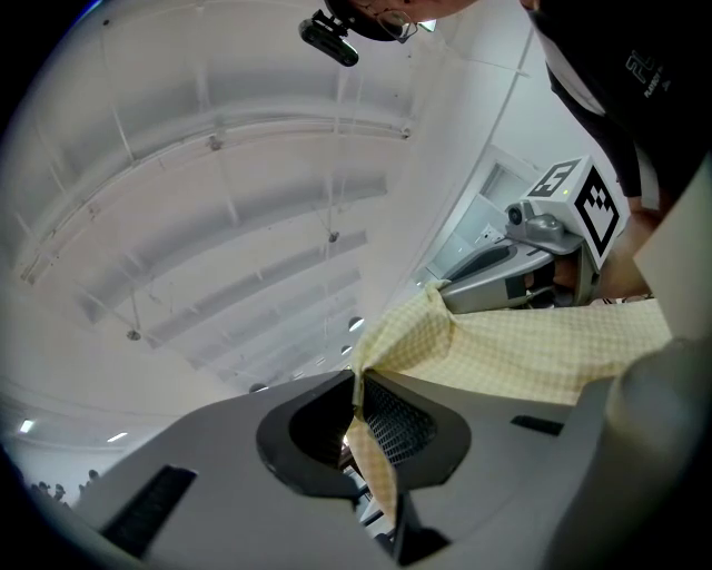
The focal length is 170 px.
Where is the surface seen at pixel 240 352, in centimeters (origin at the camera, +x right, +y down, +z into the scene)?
(-314.0, 187.5, 397.8)

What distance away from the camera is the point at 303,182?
87.65 inches

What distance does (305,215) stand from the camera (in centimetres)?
262.7

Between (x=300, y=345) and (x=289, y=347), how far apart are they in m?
0.435

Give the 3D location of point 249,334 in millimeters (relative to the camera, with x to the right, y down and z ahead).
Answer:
(-2746, 1307, 3934)

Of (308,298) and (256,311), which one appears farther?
(308,298)

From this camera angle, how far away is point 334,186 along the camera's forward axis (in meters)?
2.593

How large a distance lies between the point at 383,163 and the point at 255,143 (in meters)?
2.268

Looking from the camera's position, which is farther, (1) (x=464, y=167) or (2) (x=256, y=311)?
(2) (x=256, y=311)

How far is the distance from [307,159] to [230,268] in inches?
84.91

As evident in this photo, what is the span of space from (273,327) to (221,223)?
311.9 cm

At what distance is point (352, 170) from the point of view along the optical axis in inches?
99.55

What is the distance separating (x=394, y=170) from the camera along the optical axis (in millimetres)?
2985

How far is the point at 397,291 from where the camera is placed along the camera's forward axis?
5050 millimetres

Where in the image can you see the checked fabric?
[534, 344]

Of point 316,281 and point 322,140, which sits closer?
point 322,140

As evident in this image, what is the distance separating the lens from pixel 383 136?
6.883 ft

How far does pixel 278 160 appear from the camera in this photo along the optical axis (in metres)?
1.751
